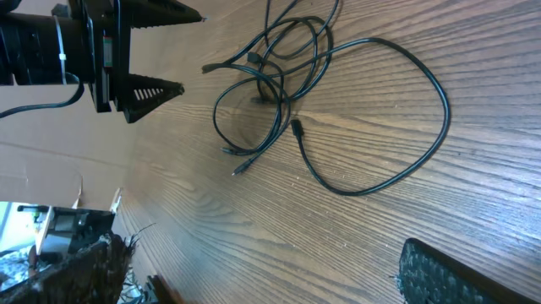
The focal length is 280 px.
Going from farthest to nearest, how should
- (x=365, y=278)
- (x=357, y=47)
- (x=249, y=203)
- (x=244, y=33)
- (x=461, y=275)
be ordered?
(x=244, y=33) > (x=249, y=203) > (x=357, y=47) > (x=365, y=278) > (x=461, y=275)

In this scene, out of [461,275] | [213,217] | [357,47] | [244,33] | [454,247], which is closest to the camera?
[461,275]

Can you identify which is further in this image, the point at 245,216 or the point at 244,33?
the point at 244,33

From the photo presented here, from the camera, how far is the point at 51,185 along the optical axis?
75.7cm

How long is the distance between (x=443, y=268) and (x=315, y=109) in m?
0.284

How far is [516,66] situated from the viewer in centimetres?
20.6

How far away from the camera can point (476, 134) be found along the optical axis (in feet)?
0.707

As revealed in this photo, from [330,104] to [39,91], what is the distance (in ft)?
2.555

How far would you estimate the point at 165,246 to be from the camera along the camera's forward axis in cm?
56.7

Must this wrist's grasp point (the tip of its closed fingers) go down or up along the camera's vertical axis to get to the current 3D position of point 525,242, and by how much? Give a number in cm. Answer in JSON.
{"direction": "down", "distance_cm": 2.7}

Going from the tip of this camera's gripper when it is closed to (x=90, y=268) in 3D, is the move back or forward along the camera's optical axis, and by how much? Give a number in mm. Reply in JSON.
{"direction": "back", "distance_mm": 23}

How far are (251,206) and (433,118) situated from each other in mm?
254

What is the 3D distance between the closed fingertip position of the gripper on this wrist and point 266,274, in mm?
278

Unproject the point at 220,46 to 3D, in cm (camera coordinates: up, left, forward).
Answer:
(22.1, 10.3, 58.3)

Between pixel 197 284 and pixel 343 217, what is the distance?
0.299 metres

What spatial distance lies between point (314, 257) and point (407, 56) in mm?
230

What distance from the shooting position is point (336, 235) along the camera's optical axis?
28.6 cm

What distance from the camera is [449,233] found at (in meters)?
0.215

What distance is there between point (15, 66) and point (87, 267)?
0.228 m

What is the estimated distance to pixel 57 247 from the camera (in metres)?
3.002

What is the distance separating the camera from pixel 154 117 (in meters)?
0.794

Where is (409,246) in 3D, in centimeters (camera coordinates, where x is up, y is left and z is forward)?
(-3.2, -4.7, 9.0)

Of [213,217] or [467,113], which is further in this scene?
[213,217]

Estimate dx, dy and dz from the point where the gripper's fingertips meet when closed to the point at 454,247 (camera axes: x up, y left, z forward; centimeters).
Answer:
(-4.0, -14.4, 11.5)

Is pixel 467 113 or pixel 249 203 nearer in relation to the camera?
pixel 467 113

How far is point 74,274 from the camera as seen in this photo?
0.218 feet

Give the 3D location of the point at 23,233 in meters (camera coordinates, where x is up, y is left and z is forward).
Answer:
(-0.904, 2.672, 2.964)
